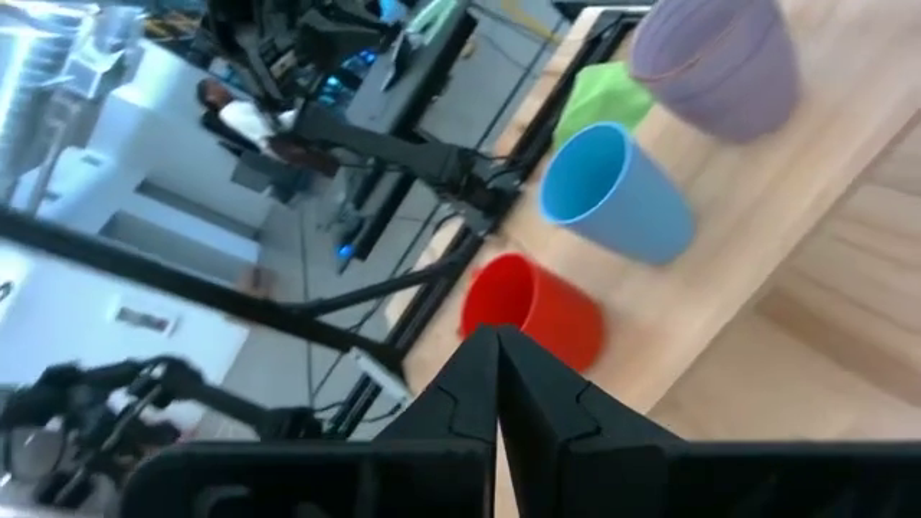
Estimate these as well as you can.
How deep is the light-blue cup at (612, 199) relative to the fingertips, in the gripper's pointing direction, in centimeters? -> 18.9
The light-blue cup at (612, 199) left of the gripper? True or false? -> False.
